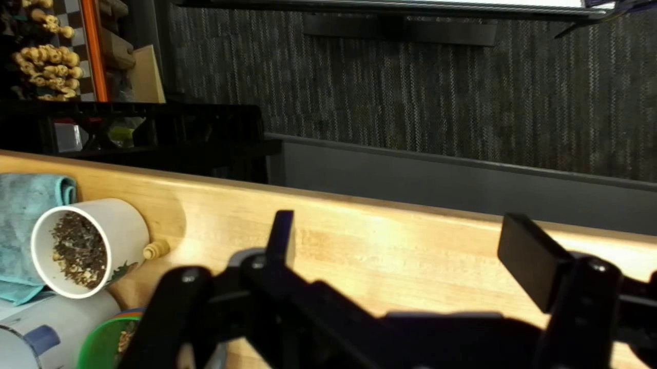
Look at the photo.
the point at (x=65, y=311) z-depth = 33 cm
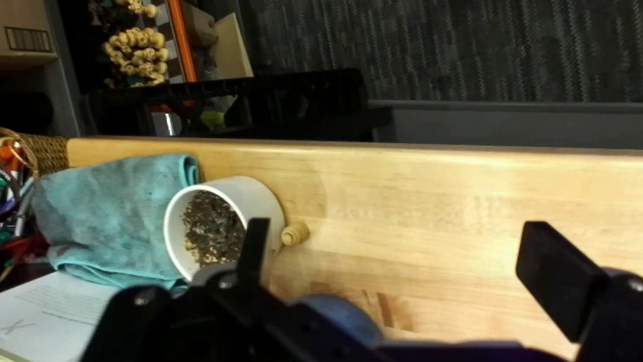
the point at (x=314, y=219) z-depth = 36 cm
